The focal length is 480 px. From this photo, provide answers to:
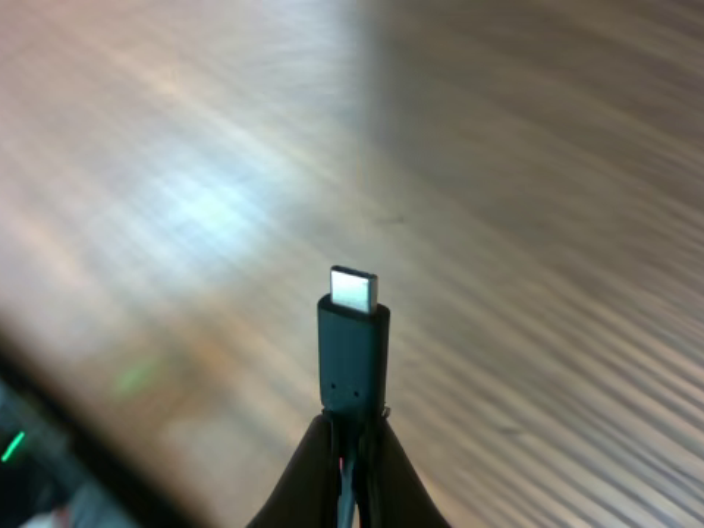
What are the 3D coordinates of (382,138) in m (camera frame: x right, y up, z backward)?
(0.010, 0.041, -0.154)

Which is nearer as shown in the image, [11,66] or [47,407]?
[11,66]

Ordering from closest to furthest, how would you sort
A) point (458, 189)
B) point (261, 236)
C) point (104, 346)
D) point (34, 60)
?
1. point (458, 189)
2. point (261, 236)
3. point (34, 60)
4. point (104, 346)

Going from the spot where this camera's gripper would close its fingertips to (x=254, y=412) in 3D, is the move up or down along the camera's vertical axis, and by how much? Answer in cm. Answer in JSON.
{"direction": "down", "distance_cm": 3.4}

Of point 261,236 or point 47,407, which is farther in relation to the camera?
point 47,407

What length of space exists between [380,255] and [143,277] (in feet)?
0.421

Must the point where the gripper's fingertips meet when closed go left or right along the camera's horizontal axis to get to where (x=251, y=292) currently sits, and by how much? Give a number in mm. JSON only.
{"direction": "left", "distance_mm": 42}

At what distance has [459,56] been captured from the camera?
0.136 m

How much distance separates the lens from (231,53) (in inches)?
6.74

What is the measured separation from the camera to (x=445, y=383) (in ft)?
0.554

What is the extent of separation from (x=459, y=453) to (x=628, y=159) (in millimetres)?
114

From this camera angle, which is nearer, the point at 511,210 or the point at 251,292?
the point at 511,210

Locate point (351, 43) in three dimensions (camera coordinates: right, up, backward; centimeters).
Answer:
(0.0, 7.0, -15.0)

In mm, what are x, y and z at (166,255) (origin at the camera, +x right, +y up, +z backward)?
(-85, 4, -218)

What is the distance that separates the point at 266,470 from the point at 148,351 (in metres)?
0.085

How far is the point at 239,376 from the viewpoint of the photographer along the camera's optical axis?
21.7 centimetres

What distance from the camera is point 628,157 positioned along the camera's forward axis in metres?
0.124

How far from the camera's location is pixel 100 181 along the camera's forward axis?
0.224 m

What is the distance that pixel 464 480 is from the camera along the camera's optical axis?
0.579 ft

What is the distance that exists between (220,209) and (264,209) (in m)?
0.023

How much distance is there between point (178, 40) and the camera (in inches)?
7.10

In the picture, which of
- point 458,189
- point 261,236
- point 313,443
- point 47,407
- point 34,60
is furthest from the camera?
point 47,407

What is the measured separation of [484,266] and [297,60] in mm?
93

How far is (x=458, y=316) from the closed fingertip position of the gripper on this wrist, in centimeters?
7.5

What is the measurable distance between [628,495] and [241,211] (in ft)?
0.546

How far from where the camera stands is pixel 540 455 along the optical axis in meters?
0.160

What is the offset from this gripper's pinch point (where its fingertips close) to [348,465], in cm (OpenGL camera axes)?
(0.0, -0.2, 0.9)
